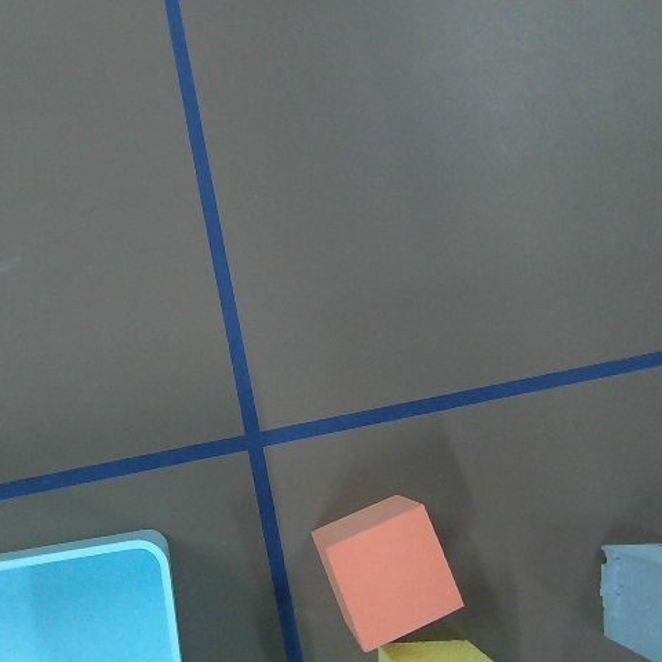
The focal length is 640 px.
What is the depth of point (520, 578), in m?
0.427
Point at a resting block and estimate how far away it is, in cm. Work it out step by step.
Location: (393, 585)
Edge pixels: (362, 511), (413, 630)
Size in the image = sqrt((413 - 362)**2 + (630 - 511)**2) = 129 px
Real size ~ 7.4 cm
Distance from the camera = focal length * real size / size in the image = 640 * 7.4 / 129 = 36.7 cm
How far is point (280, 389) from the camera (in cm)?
42.9
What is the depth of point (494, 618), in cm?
42.1
